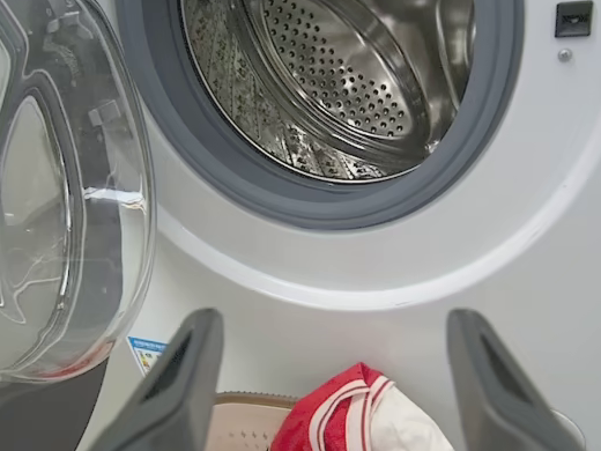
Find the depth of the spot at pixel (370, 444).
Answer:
52.0 cm
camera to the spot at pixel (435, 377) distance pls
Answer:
55.4 cm
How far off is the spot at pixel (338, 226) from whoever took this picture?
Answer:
53.5 cm
